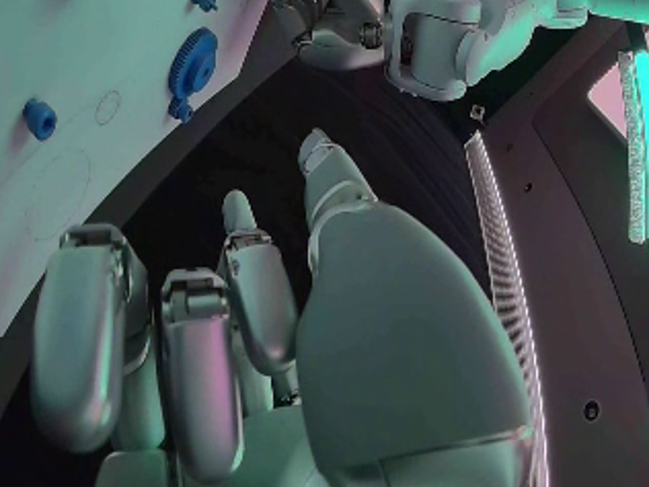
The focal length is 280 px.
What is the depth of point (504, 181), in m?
2.025
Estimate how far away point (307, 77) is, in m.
1.465
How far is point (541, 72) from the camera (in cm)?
218.6
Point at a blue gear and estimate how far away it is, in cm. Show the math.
Pixel: (192, 66)
Edge pixels: (170, 111), (210, 32)
Size in pixels = √((210 - 170)² + (111 - 32)²) = 89 px
Physical size ≈ 7.4 cm
Depth = focal length × physical size / size in pixels = 280 × 7.4 / 89 = 23.3 cm
